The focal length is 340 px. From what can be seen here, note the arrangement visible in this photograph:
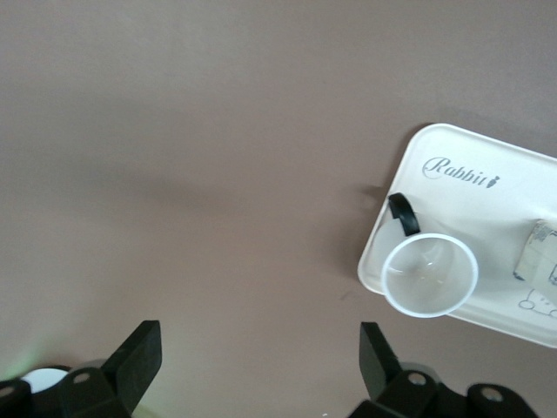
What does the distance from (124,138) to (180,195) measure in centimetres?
9.7

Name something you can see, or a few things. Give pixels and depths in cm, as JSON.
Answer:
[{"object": "cup", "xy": [429, 275], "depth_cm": 41.7}, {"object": "tray", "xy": [470, 174], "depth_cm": 38.9}]

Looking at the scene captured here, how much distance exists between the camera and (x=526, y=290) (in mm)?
424

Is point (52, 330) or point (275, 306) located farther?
point (52, 330)

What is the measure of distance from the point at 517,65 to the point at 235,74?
11.96 inches

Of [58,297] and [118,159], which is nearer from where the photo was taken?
[118,159]

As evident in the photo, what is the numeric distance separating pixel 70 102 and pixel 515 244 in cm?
57.2

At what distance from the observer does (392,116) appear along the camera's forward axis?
38.1 cm

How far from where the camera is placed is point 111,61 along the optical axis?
0.39 meters

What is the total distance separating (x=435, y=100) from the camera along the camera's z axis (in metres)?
0.37

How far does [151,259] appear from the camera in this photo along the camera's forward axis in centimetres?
46.4

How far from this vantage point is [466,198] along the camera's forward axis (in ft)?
1.31

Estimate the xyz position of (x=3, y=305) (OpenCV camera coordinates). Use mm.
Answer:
(-426, 142, 512)

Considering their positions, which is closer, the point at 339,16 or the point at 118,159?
the point at 339,16

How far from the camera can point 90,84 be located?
0.40m

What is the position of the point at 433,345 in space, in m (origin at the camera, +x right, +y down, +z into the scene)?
(0.211, 0.183, 0.463)

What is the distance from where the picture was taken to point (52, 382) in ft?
1.68

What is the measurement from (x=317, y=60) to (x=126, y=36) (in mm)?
219
